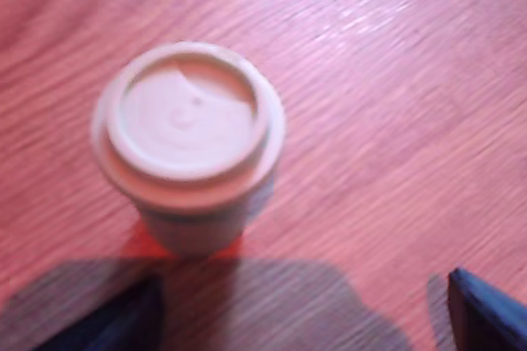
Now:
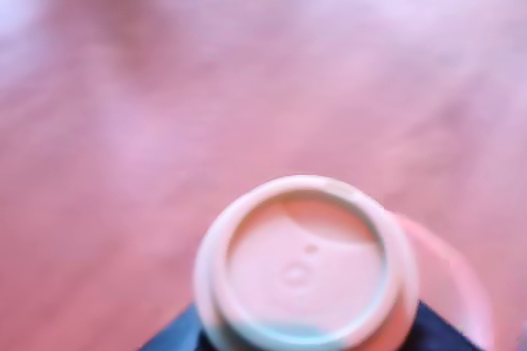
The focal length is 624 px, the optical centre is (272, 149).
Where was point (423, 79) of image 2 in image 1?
out of view
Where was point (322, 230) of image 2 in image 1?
moved
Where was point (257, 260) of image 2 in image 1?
moved
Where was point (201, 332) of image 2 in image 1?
on the gripper
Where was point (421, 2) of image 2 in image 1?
out of view
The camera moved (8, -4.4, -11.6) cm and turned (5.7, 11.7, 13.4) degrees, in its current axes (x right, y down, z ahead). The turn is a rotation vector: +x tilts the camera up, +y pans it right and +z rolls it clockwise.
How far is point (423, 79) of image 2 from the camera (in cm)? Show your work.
In image 1: out of view, so can't triangulate
Depth by eye: about 39.6 cm
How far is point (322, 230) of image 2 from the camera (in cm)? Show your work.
In image 1: it moved, so can't triangulate
Depth by eye: about 10.1 cm
